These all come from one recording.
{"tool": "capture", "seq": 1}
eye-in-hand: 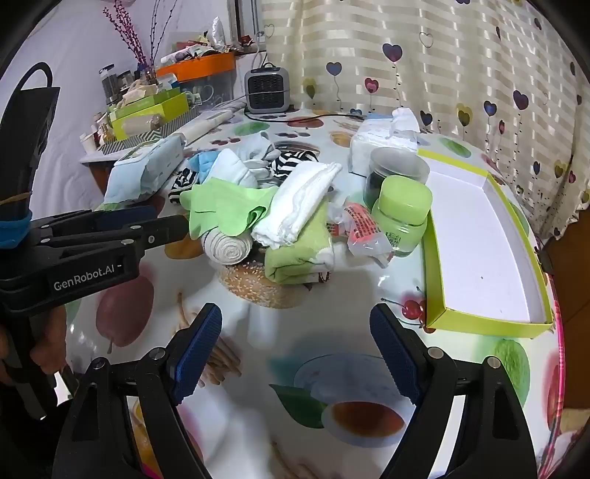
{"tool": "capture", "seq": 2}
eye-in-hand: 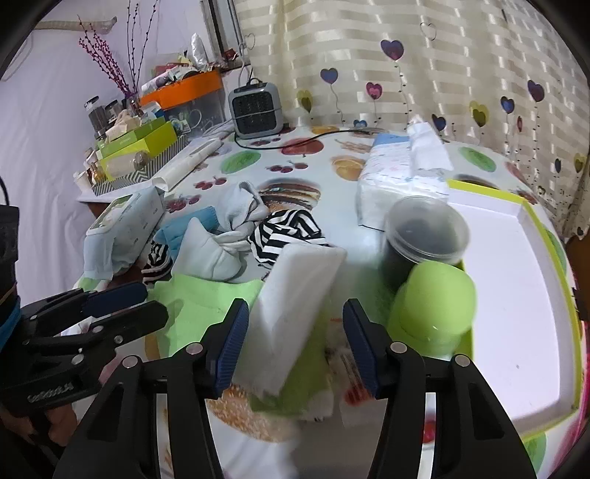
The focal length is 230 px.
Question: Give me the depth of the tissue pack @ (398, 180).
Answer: 183 mm

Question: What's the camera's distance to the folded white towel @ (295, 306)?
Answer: 124 mm

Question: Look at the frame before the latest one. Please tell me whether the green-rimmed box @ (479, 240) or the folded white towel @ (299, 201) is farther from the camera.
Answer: the green-rimmed box

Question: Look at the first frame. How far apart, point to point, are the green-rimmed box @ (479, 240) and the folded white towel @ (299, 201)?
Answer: 228 mm

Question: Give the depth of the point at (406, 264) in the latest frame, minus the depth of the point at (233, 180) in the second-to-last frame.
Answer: -92 mm

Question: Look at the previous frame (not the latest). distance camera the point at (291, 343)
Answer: 156 mm

